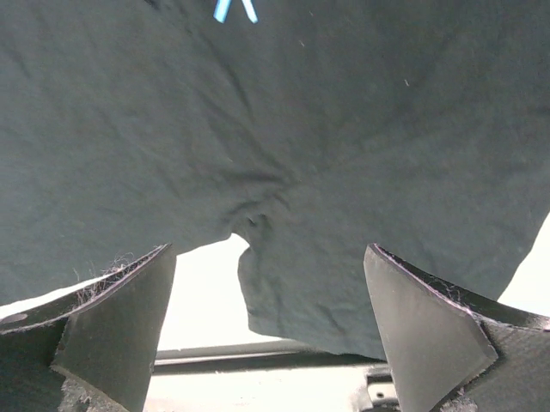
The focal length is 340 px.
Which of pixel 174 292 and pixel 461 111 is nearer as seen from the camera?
pixel 461 111

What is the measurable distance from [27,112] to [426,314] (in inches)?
11.96

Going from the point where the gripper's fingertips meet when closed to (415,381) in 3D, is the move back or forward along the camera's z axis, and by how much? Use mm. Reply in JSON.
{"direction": "back", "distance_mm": 51}

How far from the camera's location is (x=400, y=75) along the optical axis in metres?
0.187

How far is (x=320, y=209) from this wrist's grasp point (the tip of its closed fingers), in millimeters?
95

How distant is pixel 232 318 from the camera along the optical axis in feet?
1.001

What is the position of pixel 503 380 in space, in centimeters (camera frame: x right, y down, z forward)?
(4.3, 3.2, 6.2)

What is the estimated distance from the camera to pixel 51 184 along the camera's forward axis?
0.285 m

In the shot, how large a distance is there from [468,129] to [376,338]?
0.580 feet

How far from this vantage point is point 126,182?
26.4cm

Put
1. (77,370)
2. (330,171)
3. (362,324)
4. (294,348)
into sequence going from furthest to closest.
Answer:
1. (294,348)
2. (362,324)
3. (330,171)
4. (77,370)

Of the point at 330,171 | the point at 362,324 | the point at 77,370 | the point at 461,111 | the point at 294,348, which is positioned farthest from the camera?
the point at 294,348

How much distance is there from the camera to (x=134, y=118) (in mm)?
238

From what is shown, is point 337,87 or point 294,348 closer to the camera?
point 337,87

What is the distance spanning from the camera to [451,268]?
0.231 m

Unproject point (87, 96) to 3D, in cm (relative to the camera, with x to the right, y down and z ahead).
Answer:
(-13.4, -7.9, 23.9)

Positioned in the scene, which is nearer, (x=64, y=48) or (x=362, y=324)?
(x=64, y=48)

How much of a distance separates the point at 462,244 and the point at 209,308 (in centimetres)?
21.4

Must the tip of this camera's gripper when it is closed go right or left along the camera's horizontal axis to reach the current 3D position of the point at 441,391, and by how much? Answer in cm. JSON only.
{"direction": "right", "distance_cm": 4.4}

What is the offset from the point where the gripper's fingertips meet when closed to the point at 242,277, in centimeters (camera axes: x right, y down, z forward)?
(-2.4, 3.8, 13.1)

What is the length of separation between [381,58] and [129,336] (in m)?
0.181

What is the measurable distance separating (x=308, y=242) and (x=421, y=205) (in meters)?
0.082

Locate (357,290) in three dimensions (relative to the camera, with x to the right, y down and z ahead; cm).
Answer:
(6.5, 6.5, 25.9)

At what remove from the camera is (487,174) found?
0.199m

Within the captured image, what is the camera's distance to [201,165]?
0.242m

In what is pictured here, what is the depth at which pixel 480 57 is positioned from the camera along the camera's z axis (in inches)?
6.84

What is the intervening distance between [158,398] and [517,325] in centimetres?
42.5
